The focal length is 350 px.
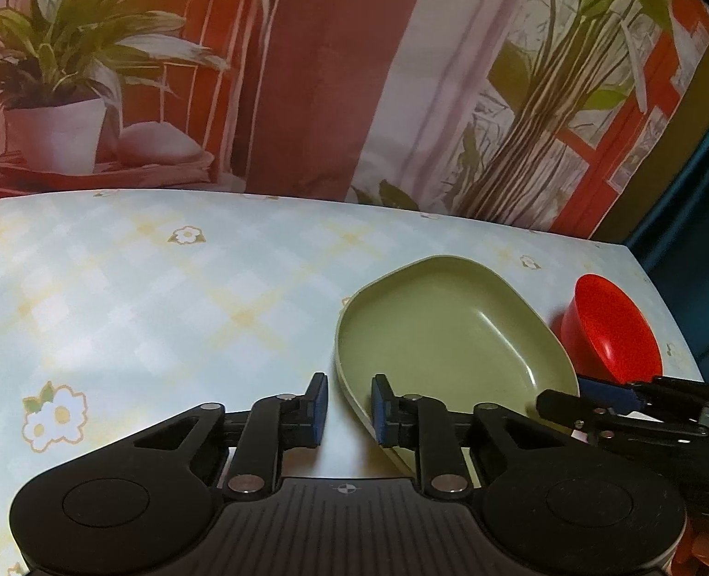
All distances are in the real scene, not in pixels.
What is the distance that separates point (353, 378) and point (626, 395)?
0.558 ft

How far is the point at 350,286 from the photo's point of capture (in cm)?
23.2

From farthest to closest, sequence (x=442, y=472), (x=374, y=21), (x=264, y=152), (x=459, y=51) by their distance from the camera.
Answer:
(x=264, y=152) > (x=459, y=51) > (x=374, y=21) > (x=442, y=472)

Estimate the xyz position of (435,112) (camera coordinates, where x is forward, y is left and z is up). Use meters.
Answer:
(0.303, -0.080, 0.173)

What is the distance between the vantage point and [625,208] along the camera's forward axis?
42.5 centimetres

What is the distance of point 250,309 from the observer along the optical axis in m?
0.198

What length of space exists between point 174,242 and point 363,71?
0.213 m

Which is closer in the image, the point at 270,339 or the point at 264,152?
the point at 270,339

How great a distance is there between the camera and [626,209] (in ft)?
1.403

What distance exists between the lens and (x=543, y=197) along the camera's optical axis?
0.387m

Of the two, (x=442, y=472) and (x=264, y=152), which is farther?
(x=264, y=152)

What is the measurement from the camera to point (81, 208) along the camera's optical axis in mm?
211

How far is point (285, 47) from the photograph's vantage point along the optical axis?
235 mm

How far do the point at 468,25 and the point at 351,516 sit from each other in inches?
13.42

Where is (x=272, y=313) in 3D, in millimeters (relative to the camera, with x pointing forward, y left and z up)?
(202, 49, -15)

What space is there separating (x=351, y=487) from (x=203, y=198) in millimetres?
258

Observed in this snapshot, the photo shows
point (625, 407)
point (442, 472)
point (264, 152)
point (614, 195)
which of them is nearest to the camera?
point (442, 472)

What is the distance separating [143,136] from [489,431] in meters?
0.354

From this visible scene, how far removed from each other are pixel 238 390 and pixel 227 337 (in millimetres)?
32

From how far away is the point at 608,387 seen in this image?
6.52 inches

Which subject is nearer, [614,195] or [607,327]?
[607,327]

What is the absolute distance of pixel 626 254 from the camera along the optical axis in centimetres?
44.5

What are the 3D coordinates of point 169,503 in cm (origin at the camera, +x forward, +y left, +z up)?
(4.7, 3.4, -3.9)
